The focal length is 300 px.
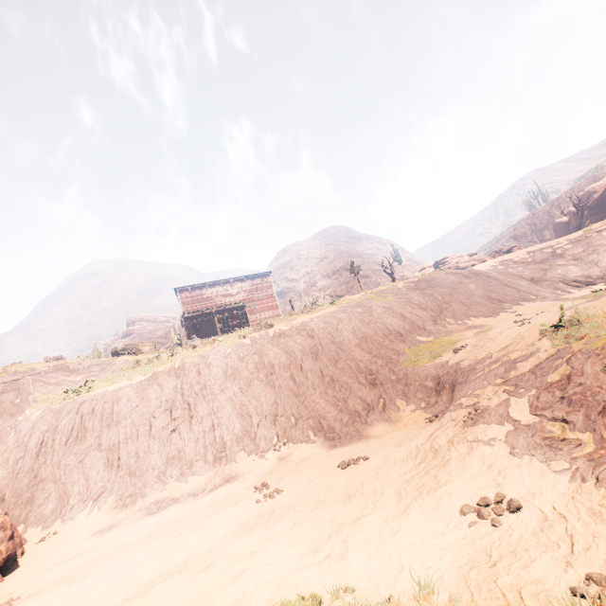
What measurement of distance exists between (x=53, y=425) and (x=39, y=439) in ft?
2.16

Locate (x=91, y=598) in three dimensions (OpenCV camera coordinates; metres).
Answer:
(-3.64, 5.10, 5.22)

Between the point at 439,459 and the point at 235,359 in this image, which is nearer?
the point at 439,459

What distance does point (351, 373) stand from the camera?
13.5 m

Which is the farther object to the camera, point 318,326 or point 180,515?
point 318,326

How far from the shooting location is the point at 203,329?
38.5 m

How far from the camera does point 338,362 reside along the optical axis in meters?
14.2

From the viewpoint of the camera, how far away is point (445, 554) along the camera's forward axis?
12.1ft

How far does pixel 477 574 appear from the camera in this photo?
3.26m

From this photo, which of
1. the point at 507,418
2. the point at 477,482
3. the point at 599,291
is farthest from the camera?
the point at 599,291

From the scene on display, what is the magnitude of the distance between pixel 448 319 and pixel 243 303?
19805 millimetres

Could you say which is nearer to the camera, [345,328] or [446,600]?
[446,600]

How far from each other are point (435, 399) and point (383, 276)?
36.7 metres

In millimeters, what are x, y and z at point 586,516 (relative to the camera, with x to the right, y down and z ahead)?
(3225, 2428, 3445)

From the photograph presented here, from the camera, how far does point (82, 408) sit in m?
13.5

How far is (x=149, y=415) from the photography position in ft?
42.0

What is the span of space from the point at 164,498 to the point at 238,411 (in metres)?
3.82

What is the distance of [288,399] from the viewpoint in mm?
12875

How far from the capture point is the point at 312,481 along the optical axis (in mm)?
7547

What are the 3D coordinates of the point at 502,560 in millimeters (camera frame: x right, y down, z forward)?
(2187, 2820, 3324)

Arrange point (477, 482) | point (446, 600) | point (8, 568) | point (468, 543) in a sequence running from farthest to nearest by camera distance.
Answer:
point (8, 568)
point (477, 482)
point (468, 543)
point (446, 600)

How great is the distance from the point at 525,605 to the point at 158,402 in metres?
13.3

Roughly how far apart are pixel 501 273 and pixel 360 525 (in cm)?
2644
